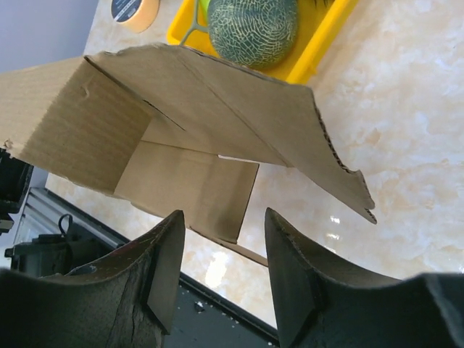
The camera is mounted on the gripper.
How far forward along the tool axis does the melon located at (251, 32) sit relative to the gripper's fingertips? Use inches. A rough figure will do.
10 in

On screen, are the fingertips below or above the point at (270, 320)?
above

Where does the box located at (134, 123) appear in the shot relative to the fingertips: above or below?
above

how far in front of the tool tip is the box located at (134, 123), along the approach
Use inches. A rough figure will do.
1 in

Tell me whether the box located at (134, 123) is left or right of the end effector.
left

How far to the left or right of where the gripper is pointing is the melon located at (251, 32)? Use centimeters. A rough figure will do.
right 3 cm

